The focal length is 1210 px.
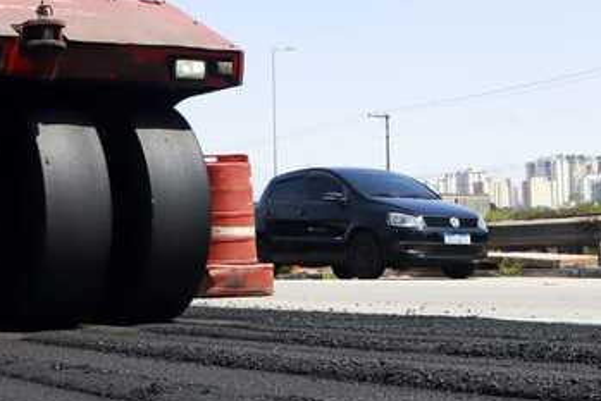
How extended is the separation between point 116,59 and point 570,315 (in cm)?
354

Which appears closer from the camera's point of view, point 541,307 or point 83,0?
point 83,0

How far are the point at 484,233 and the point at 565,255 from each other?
4.31 meters

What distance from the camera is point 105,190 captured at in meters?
7.11

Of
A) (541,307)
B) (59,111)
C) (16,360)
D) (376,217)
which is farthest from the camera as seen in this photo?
(376,217)

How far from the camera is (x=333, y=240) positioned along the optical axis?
15.1 meters

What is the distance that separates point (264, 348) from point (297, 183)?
31.1 feet

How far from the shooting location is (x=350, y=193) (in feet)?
49.2

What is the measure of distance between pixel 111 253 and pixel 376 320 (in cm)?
175

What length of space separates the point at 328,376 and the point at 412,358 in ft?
2.12

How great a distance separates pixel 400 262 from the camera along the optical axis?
14512 millimetres

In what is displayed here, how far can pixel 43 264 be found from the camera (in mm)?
6963

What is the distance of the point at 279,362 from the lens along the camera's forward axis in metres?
5.44

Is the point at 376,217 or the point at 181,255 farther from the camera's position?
the point at 376,217

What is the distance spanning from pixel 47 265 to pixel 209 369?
1.91m

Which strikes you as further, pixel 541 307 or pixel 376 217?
pixel 376 217

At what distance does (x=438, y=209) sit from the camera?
48.3 ft

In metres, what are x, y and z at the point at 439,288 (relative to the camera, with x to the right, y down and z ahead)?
(1.38, 0.87, 12.15)

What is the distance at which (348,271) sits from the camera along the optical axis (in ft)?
49.6

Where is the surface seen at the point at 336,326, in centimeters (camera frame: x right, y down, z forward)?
(22, 76, 738)

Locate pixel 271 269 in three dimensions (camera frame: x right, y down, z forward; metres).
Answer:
(-0.28, 0.64, 11.33)

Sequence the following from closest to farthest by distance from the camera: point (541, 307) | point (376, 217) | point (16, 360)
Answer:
point (16, 360) → point (541, 307) → point (376, 217)

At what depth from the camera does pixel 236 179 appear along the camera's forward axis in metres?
10.9
